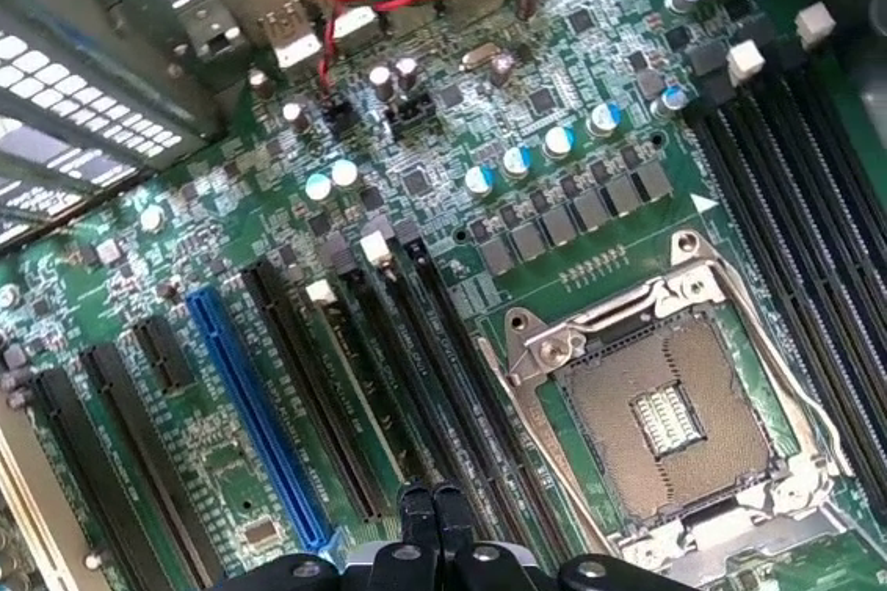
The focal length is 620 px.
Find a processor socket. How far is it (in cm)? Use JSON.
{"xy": [669, 417], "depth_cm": 19.1}
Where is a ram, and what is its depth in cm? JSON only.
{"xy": [372, 405], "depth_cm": 19.8}
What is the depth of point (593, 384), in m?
0.191
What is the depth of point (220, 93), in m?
0.200
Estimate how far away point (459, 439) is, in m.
0.195
